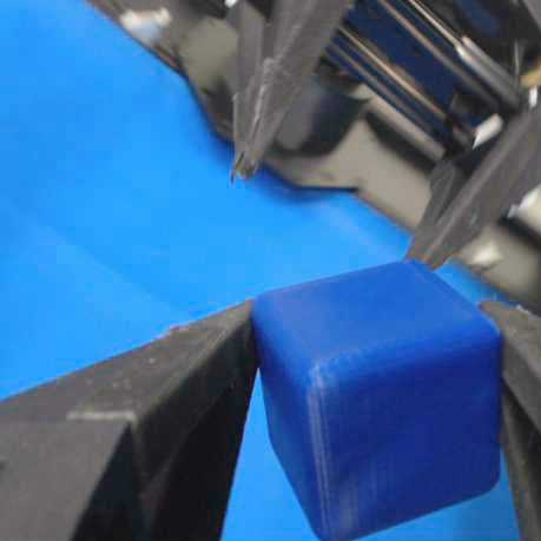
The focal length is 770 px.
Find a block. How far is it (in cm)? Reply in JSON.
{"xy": [381, 362], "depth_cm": 12.4}
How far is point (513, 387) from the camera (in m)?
0.131
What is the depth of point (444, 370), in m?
0.129
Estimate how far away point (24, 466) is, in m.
0.081
